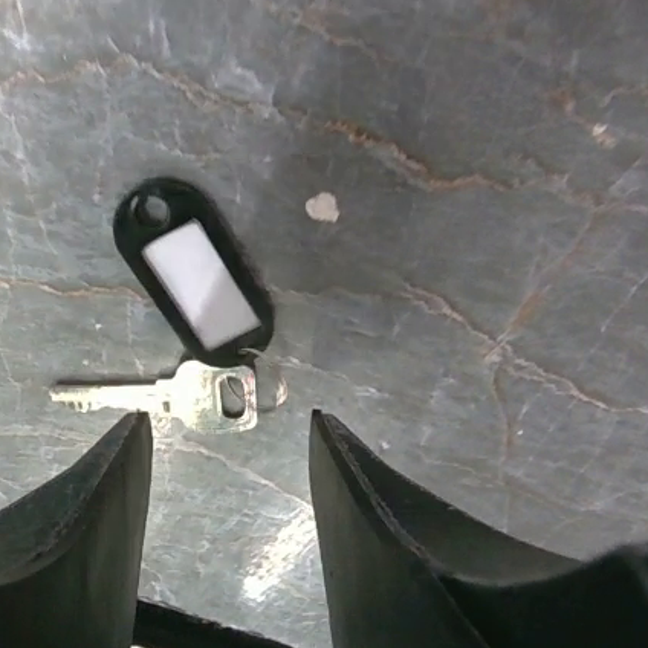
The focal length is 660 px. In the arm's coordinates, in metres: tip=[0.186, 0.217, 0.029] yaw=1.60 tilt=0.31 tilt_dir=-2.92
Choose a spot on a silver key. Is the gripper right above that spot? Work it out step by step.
Silver key: pixel (156, 395)
Where the gripper would land: (234, 382)
Offset right in the picture ≈ -0.020 m
Offset up in the picture ≈ -0.005 m
Picture right, in the arm's axes = (cos(yaw), sin(yaw)) = (cos(1.60), sin(1.60)) = (-0.029, 1.000)
Picture up, in the arm's axes = (-sin(yaw), cos(yaw)) = (-1.000, -0.029)
Move = offset right × picture right + offset up × picture up = -0.020 × (-0.029, 1.000) + (-0.005) × (-1.000, -0.029) = (0.006, -0.020) m
Goal = tip + move = (0.186, 0.217) + (0.006, -0.020) = (0.192, 0.197) m
Length of the move = √(0.006² + (-0.020)²) = 0.021 m
Lined up (within 0.02 m)? 0.021 ≥ 0.02, so no
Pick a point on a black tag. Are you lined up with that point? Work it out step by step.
Black tag: pixel (193, 280)
Where the gripper would land: (234, 382)
Offset right in the picture ≈ -0.009 m
Offset up in the picture ≈ 0.029 m
Picture right, in the arm's axes = (cos(yaw), sin(yaw)) = (cos(1.60), sin(1.60)) = (-0.029, 1.000)
Picture up, in the arm's axes = (-sin(yaw), cos(yaw)) = (-1.000, -0.029)
Move = offset right × picture right + offset up × picture up = -0.009 × (-0.029, 1.000) + 0.029 × (-1.000, -0.029) = (-0.029, -0.010) m
Goal = tip + move = (0.186, 0.217) + (-0.029, -0.010) = (0.157, 0.207) m
Length of the move = √((-0.029)² + (-0.010)²) = 0.031 m
Lined up (within 0.02 m)? 0.031 ≥ 0.02, so no
